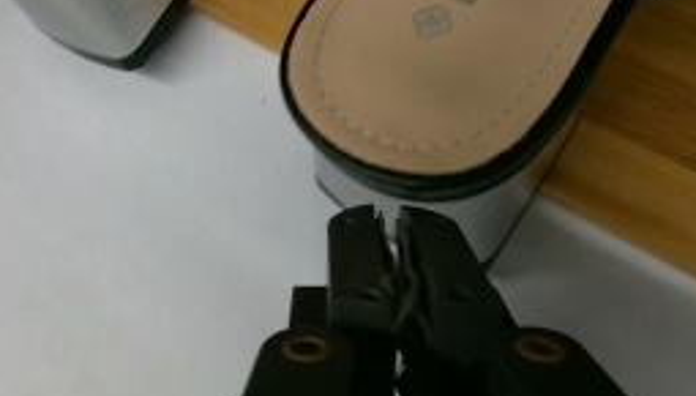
depth at the point at <672, 331>	0.14 m
depth at the point at <405, 39>	0.11 m
depth at the point at <140, 61>	0.18 m
